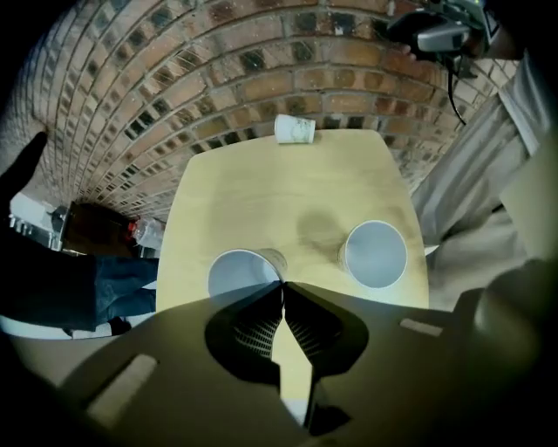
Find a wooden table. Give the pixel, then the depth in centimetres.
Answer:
(261, 202), 27 cm
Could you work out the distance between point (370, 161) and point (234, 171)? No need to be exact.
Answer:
about 33 cm
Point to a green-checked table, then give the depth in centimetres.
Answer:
no green-checked table visible
